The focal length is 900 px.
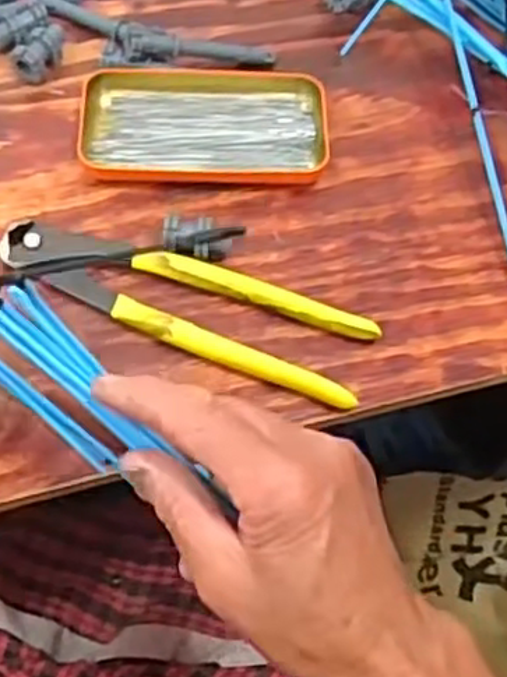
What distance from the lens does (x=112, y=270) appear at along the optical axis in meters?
0.491

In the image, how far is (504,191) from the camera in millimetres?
535

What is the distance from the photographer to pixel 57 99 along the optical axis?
0.547 meters

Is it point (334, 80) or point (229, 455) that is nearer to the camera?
point (229, 455)

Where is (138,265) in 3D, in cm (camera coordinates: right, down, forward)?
(-6.3, -4.0, 48.7)

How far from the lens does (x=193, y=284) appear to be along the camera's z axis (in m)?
0.483

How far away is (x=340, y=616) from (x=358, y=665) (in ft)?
0.061

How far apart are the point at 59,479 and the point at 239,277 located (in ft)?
0.468

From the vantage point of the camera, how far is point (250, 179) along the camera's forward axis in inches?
20.91

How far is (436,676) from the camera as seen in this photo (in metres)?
0.334

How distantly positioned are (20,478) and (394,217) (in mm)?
260

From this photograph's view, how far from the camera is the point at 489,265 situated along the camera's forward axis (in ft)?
1.702

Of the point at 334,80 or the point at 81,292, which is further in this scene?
the point at 334,80

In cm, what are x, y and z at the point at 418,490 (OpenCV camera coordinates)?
(17.4, 16.2, 98.7)

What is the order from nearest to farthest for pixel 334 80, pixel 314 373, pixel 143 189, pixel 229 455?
pixel 229 455 < pixel 314 373 < pixel 143 189 < pixel 334 80

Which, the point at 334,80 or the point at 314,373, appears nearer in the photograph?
the point at 314,373

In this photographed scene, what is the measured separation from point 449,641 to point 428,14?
387mm

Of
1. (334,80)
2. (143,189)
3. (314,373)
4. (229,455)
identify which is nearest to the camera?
(229,455)

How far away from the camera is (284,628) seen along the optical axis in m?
0.328

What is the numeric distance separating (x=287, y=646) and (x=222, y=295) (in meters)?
0.207

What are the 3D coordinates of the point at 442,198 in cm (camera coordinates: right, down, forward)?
(11.1, -8.3, 54.1)

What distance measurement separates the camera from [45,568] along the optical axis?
25.53 inches

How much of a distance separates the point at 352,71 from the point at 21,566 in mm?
415
